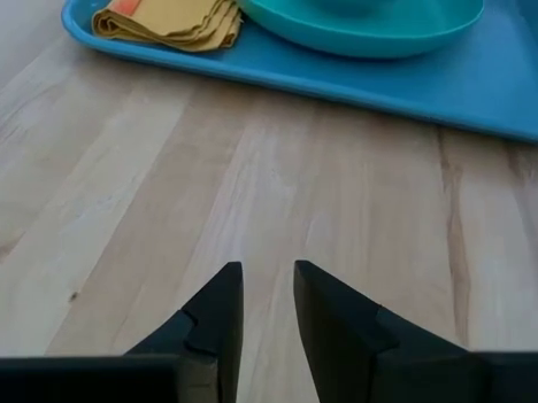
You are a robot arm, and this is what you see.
[request] How far must the end effector move forward until its tips are level with the tray at (505,84)?
[reply] The tray at (505,84) lies ahead of the gripper tips, along the gripper axis, by 9 inches.
[request] Align with the tray at (505,84): left or right?
[reply] Relative to my fingers, the tray at (505,84) is on my right.
[request] What vertical jog, in the gripper's own frame, puts the fingertips in line with the tray at (505,84)?
[reply] In the gripper frame, the tray at (505,84)'s up/down displacement from the approach line is 2 inches up.
